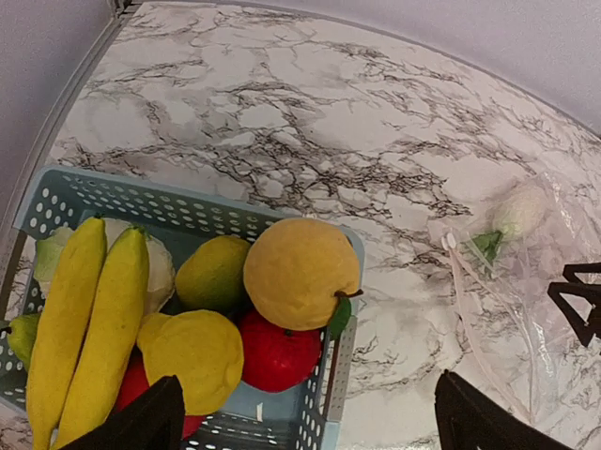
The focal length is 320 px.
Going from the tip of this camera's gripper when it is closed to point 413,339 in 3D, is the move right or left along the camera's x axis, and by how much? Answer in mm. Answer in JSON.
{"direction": "right", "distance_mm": 112}

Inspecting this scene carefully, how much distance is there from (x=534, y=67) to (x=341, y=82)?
44.7cm

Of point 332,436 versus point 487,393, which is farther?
point 487,393

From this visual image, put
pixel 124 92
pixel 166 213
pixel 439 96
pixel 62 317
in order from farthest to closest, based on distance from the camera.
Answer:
1. pixel 439 96
2. pixel 124 92
3. pixel 166 213
4. pixel 62 317

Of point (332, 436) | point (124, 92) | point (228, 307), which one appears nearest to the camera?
point (332, 436)

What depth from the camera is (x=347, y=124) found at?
383 mm

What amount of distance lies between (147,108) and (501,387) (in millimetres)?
559

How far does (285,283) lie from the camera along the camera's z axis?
0.596 ft

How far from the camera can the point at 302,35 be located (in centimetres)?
42.9

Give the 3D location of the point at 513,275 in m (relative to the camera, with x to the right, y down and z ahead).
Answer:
(0.276, 0.058, 0.359)

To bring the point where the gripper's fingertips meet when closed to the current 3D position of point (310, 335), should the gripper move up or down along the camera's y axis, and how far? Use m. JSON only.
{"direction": "down", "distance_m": 0.025}

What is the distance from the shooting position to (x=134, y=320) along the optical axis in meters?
0.180

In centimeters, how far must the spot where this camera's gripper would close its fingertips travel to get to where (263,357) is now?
13.1

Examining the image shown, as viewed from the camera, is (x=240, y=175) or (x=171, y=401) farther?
(x=240, y=175)

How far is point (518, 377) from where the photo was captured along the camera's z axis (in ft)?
1.034

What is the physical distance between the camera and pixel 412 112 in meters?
0.412

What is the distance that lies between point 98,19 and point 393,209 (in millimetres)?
602

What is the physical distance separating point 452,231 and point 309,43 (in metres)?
0.339

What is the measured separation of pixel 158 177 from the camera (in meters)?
0.316

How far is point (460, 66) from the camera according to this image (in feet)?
1.583

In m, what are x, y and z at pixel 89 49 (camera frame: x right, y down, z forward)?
(-0.367, -0.309, 0.390)

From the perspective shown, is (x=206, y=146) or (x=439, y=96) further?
(x=439, y=96)

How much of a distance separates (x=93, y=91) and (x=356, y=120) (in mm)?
361

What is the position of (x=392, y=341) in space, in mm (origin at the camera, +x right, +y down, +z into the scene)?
(88, 113, 305)

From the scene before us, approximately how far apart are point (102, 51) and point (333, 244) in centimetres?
46.8

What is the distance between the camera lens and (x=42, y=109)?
1.035 ft

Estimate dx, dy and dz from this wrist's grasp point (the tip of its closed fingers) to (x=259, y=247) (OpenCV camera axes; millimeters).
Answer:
(-30, -43, 104)
